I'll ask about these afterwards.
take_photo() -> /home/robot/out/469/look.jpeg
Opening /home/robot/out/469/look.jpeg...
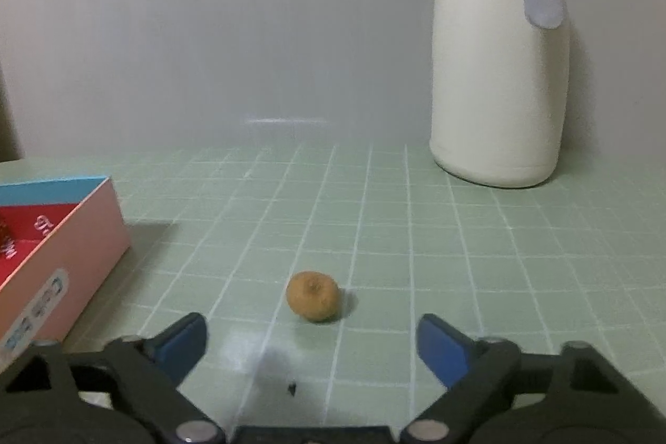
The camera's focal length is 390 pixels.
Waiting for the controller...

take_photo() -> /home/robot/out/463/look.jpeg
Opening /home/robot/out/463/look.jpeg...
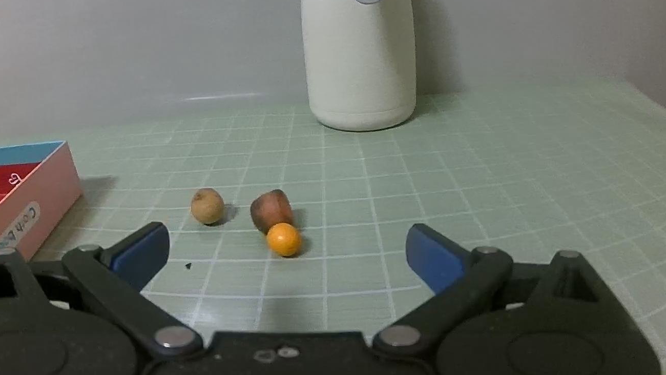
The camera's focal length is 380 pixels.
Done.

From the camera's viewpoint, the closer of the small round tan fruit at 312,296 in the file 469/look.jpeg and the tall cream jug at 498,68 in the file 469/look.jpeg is the small round tan fruit.
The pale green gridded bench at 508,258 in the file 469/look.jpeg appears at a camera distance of twenty-three centimetres.
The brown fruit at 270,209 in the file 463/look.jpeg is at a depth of twenty-five centimetres.
